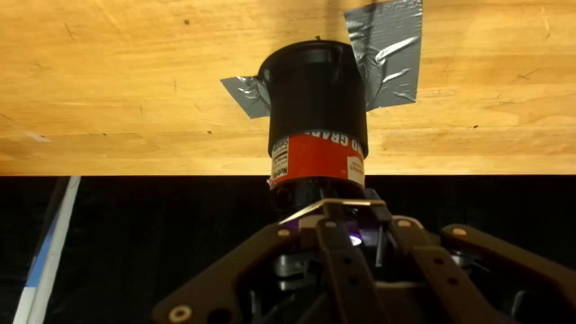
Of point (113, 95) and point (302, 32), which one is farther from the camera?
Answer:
Point (113, 95).
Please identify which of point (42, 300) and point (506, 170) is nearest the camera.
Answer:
Point (506, 170).
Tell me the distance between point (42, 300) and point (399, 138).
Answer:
34.1 in.
